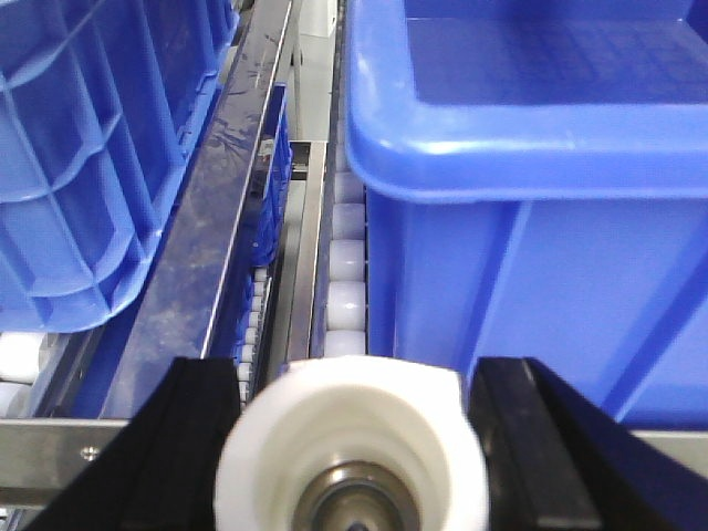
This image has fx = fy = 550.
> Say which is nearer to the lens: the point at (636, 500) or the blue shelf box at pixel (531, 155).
point at (636, 500)
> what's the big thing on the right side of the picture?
it's a blue plastic bin with a thick rounded rim.
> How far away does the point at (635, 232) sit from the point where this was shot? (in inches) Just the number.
6.2
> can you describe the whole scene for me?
two blue plastic containers sit on either side of a metal frame, with rows of small white rollers running between and beneath them. a white, rounded gripper part with a metal ring in its middle pokes in at the bottom, with dark pieces on both sides of it. a metal bar runs across the scene near the bottom.
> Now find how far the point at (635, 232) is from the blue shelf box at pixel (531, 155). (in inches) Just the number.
2.0
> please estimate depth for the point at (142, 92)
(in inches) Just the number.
12.2
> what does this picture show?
it's a close view from a gripper of blue plastic containers around a metal frame with white rollers.
